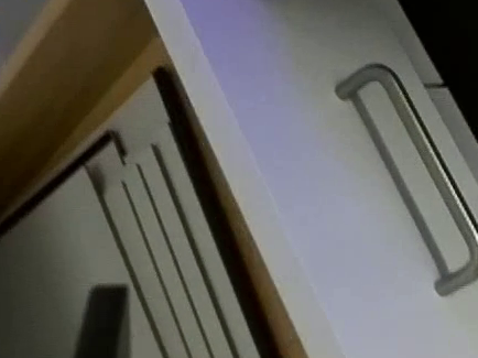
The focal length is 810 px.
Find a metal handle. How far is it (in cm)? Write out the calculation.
Pixel: (457, 279)
Opposite edges: (362, 69), (470, 283)
Apparent size = √((470 − 362)² + (283 − 69)²) = 240 px
True size ≈ 11.1 cm
Depth = focal length × true size / apparent size = 810 × 11.1 / 240 = 37.5 cm
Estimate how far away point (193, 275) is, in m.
0.510
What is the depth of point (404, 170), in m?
0.365
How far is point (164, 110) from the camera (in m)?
0.512
